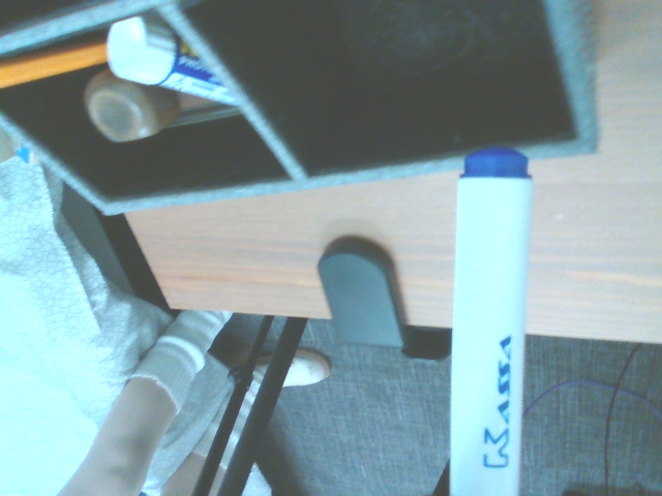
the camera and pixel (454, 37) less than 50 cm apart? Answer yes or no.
Yes
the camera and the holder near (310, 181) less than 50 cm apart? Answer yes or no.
Yes
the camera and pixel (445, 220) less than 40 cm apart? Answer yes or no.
Yes
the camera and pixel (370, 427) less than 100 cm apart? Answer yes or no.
No
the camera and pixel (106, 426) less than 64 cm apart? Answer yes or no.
No
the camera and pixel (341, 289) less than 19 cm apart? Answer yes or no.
No
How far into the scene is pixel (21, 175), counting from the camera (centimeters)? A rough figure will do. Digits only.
93
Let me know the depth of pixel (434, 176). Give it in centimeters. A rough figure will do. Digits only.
28
